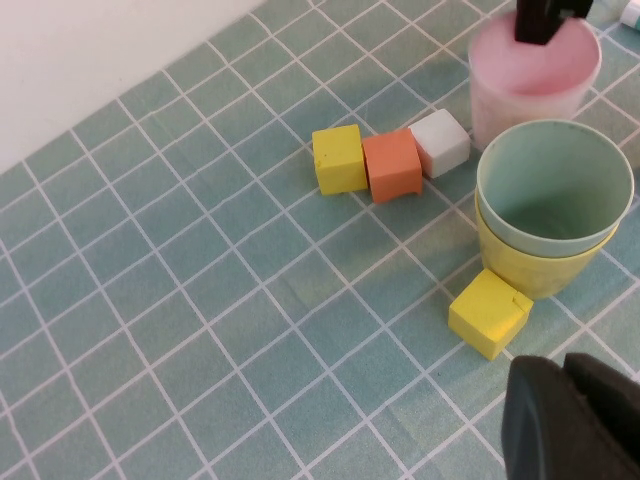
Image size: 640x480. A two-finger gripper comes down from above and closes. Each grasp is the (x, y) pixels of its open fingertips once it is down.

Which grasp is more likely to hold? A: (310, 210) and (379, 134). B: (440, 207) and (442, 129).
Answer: A

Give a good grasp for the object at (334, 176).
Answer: [[312, 186], [429, 190]]

